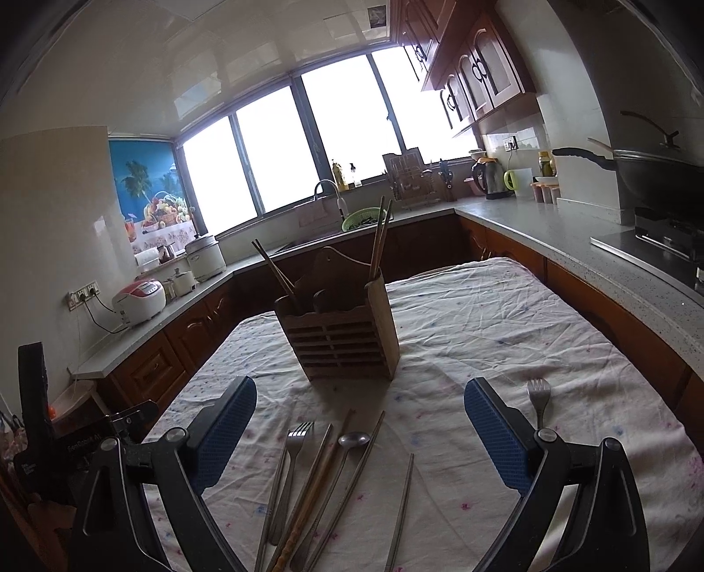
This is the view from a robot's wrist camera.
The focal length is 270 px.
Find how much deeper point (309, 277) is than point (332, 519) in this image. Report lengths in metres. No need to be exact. around 0.2 m
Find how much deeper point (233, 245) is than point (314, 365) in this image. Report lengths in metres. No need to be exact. around 1.8 m
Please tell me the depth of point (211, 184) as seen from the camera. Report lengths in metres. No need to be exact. around 2.2 m
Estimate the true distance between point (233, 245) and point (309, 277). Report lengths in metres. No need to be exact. around 2.2 m
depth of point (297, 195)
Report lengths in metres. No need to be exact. around 2.2 m
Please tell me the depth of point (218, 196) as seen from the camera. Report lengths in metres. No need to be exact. around 2.2 m
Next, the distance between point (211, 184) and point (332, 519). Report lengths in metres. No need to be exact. around 2.8 m
